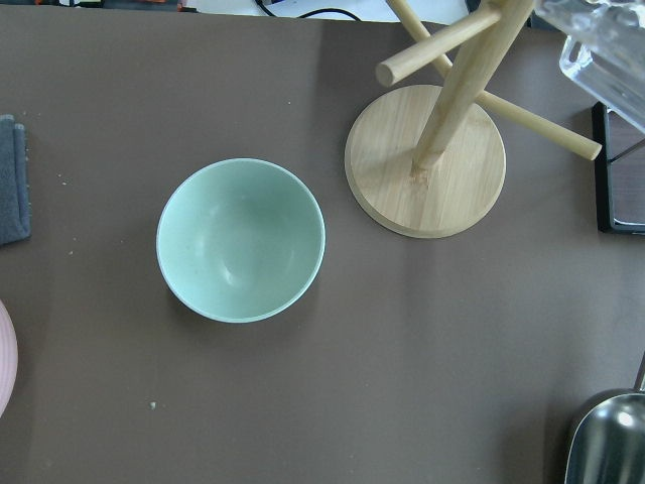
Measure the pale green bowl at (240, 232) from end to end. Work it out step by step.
Physical span ≈ 13.4 cm
Edge pixels: (156, 240), (325, 240)
Span in pixels = 325 − 156 = 169 px
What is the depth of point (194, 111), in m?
0.46
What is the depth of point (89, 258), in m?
0.43
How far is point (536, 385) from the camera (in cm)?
40.3
